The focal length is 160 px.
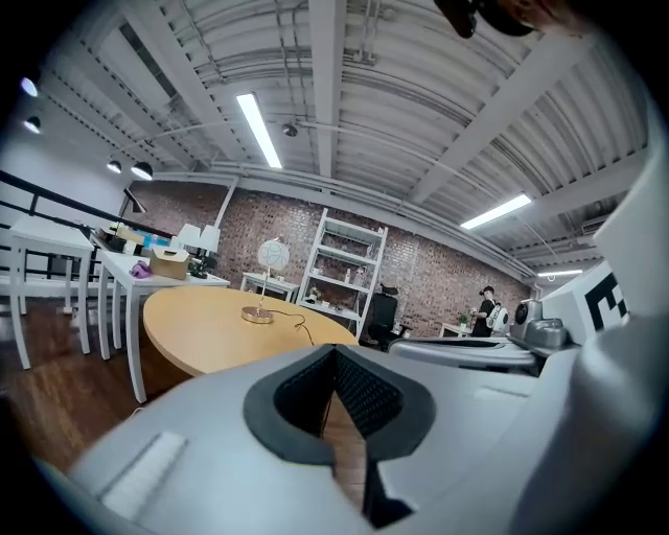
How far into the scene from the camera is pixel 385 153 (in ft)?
6.568

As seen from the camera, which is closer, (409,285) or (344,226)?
(344,226)

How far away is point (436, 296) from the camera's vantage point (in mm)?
2847

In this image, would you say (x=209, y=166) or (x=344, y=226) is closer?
(x=344, y=226)

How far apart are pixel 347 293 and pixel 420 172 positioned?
238.9 cm

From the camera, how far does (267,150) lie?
5.677ft

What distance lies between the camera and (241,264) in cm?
281.7

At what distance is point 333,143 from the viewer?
1871 millimetres

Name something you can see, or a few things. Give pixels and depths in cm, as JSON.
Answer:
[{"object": "lamp", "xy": [273, 253], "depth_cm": 60.2}]

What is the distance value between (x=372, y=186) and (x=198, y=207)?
3929mm

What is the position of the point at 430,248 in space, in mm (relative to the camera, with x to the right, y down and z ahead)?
(1977, -366, 2939)

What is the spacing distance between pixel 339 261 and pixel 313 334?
2215mm

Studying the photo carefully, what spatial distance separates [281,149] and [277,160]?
838 millimetres

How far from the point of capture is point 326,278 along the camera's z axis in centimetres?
218.6

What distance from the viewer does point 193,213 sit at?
112.54 inches

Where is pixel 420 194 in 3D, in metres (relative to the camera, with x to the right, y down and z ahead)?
(1.438, -1.180, 2.293)

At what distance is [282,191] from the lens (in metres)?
2.967

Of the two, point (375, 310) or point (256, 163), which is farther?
point (256, 163)
